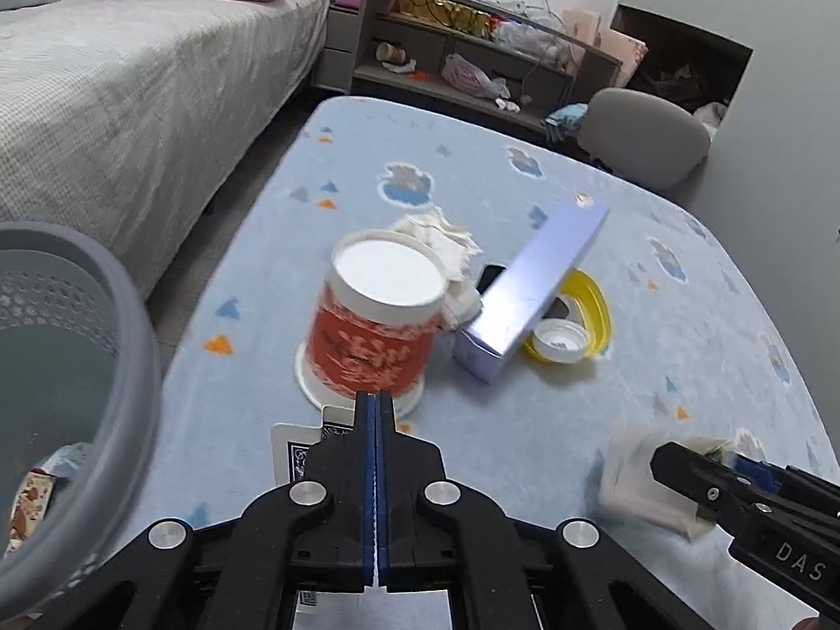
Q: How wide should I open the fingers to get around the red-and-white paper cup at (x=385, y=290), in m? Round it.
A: 0.06 meters.
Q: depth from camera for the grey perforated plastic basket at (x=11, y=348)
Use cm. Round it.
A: 28 centimeters.
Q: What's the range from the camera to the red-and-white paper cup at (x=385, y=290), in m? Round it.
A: 0.18 meters.
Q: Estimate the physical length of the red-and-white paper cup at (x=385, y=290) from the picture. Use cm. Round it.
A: 9 centimeters.
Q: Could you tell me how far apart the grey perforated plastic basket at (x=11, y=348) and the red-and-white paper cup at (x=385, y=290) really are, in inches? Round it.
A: 13 inches.
